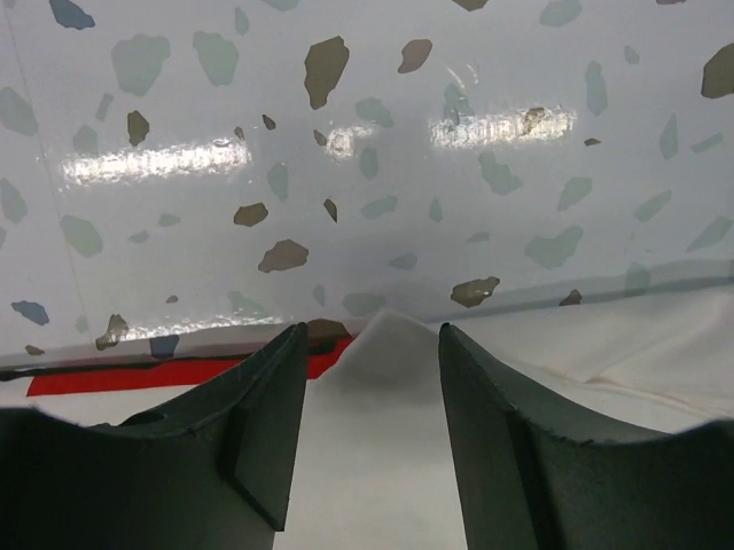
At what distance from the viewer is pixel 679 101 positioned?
159 millimetres

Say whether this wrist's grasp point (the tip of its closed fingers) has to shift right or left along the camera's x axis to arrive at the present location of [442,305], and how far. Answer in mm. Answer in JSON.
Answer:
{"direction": "right", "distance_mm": 28}

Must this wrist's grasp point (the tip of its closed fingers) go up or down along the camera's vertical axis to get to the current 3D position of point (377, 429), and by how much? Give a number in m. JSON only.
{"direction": "down", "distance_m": 0.046}

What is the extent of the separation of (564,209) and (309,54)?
0.360ft

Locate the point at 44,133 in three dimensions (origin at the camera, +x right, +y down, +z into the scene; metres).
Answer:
(-0.126, -0.056, 0.168)

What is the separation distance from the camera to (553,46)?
15.6 centimetres

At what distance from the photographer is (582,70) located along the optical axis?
0.158m

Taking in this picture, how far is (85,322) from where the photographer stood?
0.188 metres

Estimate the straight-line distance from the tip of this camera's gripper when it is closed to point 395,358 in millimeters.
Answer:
40

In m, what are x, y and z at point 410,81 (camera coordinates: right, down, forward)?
(0.012, -0.071, 0.160)

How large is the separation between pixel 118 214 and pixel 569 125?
0.174 meters

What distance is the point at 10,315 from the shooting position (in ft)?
0.618

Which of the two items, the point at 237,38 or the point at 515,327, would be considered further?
the point at 515,327

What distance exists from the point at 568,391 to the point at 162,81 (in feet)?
0.645

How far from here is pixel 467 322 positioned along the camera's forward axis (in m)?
0.183

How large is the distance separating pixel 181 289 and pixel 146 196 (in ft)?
0.127

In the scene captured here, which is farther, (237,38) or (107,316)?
(107,316)

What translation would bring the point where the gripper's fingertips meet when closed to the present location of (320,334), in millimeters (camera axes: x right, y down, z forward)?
(-22, 4, 37)

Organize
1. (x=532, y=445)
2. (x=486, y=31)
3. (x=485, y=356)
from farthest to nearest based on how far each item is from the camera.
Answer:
(x=486, y=31), (x=485, y=356), (x=532, y=445)

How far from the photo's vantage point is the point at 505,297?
18.0cm

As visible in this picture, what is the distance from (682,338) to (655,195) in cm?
5.7

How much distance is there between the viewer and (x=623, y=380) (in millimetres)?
186

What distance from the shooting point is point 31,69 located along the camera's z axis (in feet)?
0.533

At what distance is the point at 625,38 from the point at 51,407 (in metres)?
0.264

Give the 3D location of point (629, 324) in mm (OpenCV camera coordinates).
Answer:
(102, 17, 180)

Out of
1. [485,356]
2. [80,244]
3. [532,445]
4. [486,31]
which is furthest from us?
[80,244]

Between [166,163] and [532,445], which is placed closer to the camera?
[532,445]
